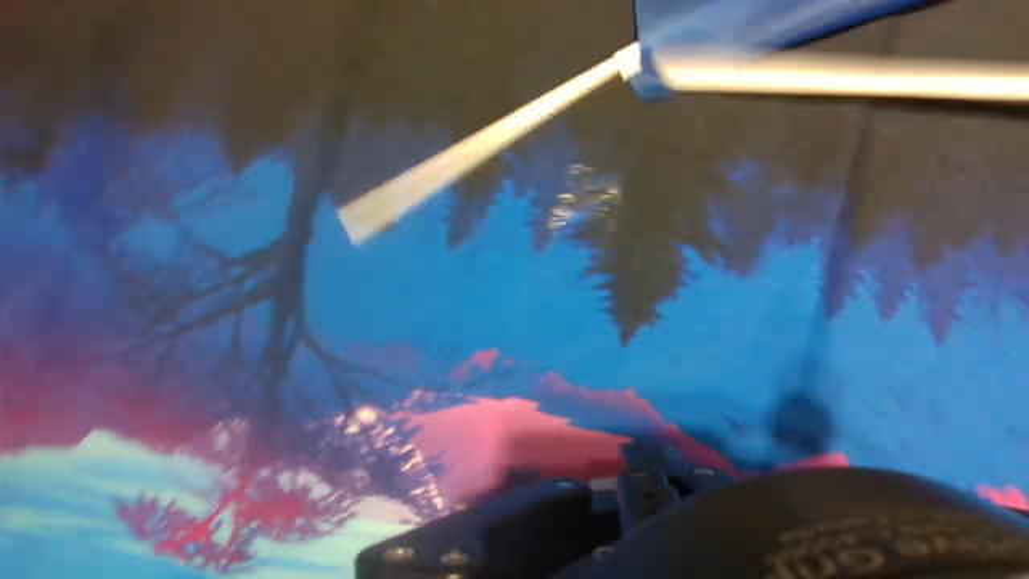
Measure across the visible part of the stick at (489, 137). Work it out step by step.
Physical size ≈ 15.5 cm
Endpoints: (345, 228), (637, 46)
Size in pixels = √((637 − 345)² + (228 − 46)²) = 344 px
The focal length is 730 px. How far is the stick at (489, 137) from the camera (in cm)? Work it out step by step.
Distance = focal length × physical size / size in pixels = 730 × 15.5 / 344 = 32.9 cm
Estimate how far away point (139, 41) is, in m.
0.344
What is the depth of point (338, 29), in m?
0.337
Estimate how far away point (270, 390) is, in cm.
33.2
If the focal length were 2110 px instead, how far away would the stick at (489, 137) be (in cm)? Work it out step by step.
Distance = focal length × physical size / size in pixels = 2110 × 15.5 / 344 = 95.1 cm
